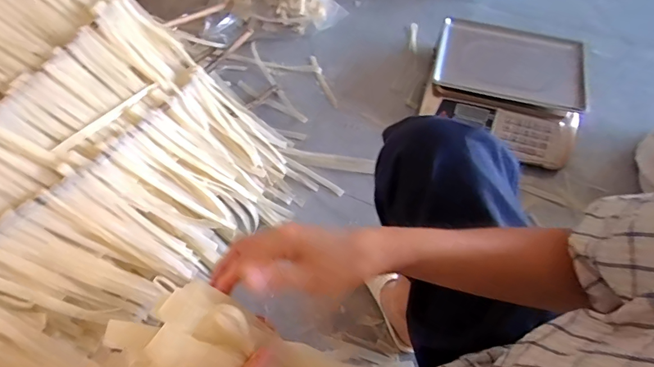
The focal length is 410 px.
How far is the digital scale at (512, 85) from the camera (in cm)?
96.2
